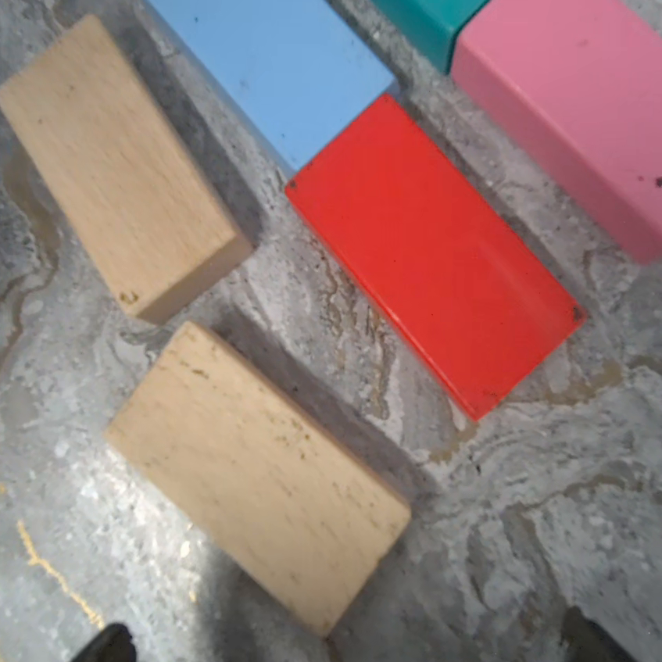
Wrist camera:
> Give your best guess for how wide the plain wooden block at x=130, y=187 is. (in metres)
Approx. 0.029 m
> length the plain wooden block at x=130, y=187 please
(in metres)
Approx. 0.060 m
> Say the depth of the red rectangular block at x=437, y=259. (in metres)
Approx. 0.106 m
